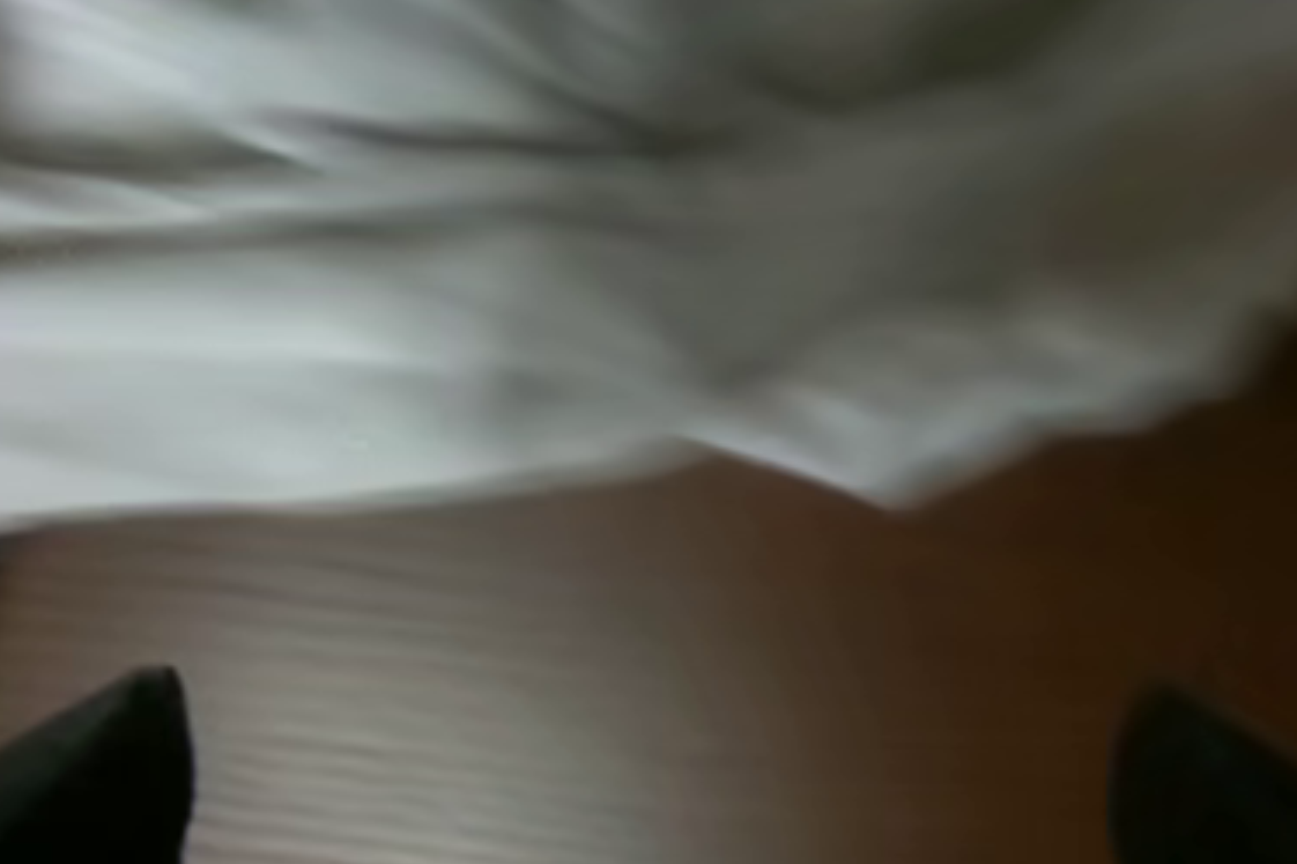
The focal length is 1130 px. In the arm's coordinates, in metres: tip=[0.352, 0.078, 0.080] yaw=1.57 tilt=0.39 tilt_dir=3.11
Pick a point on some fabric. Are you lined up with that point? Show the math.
Fabric: pixel (241, 116)
Going straight down, the gripper lands at: (647, 540)
Gap right in the picture ≈ -0.063 m
Gap up in the picture ≈ 0.067 m
Picture right, in the arm's axes = (cos(yaw), sin(yaw)) = (cos(1.57), sin(1.57)) = (0.001, 1.000)
Picture up, in the arm's axes = (-sin(yaw), cos(yaw)) = (-1.000, 0.001)
Move = gap right * picture right + gap up * picture up = -0.063 * (0.001, 1.000) + 0.067 * (-1.000, 0.001) = (-0.067, -0.063) m
New position = tip + move = (0.352, 0.078) + (-0.067, -0.063) = (0.285, 0.015) m
Length of the move = sqrt((-0.067)^2 + (-0.063)^2) = 0.092 m
Lined up (within 0.02 m)? 0.092 >= 0.02, so no
